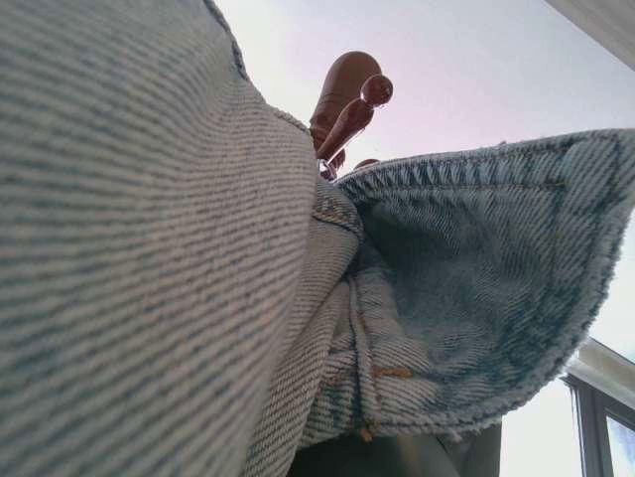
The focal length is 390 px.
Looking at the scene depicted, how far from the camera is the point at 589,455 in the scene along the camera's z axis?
156.4 centimetres

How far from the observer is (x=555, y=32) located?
872 millimetres

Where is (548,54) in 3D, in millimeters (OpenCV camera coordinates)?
(555, -441, 902)

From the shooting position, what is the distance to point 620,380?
5.373 feet

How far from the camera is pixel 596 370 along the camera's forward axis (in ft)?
5.335

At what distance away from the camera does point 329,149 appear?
0.409m

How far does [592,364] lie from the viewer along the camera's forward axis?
5.310ft

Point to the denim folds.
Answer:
[150,249]

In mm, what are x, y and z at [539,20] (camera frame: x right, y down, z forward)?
(512, -499, 865)

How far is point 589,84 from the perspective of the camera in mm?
927

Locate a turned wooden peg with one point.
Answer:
(350, 107)

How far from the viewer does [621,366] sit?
1.616 m
